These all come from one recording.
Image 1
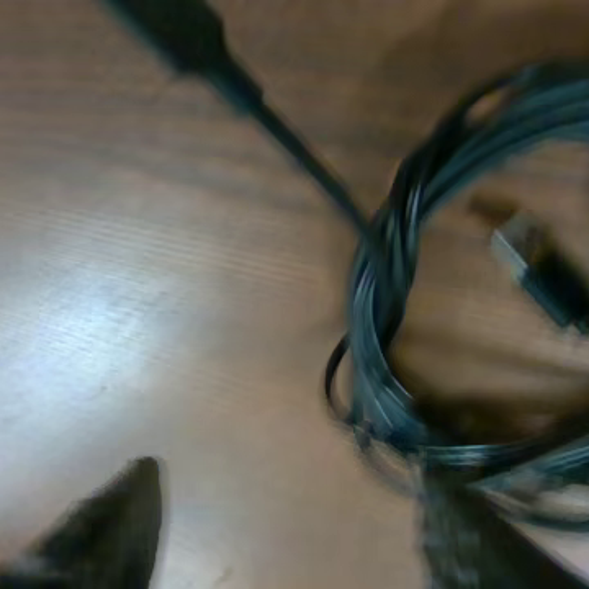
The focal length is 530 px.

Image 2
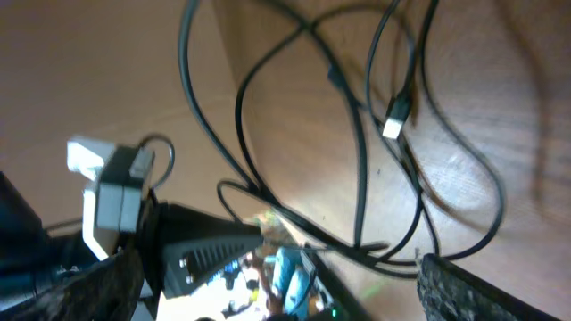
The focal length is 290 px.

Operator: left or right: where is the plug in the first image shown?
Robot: Right
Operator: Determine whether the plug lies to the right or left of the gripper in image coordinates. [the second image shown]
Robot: Right
